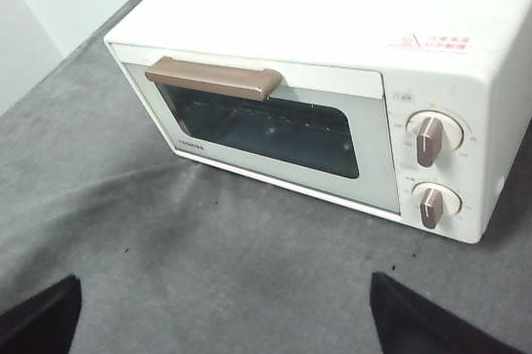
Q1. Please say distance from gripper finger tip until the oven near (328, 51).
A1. 24.0 cm

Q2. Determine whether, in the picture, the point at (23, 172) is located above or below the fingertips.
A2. above

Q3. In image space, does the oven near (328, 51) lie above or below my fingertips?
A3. above

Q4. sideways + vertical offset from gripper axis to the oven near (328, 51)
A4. 7.2 cm to the right, 4.0 cm up

